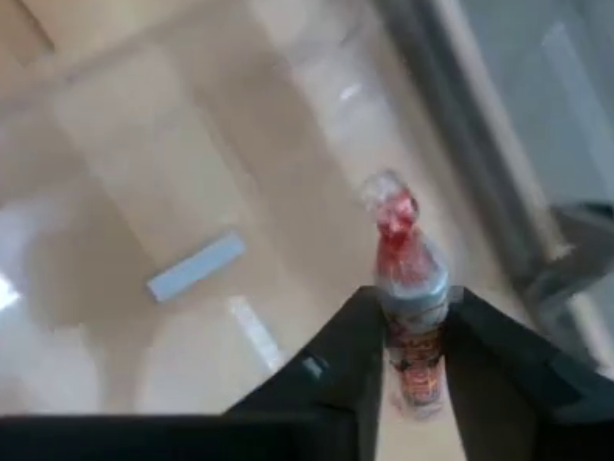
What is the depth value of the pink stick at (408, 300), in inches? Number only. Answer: 3.4
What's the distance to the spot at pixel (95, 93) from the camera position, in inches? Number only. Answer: 7.8
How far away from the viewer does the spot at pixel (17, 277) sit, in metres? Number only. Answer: 0.194
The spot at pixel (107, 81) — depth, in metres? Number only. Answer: 0.200
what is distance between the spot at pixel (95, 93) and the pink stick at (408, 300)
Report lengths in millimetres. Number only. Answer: 160
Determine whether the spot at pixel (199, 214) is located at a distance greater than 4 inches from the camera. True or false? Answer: true
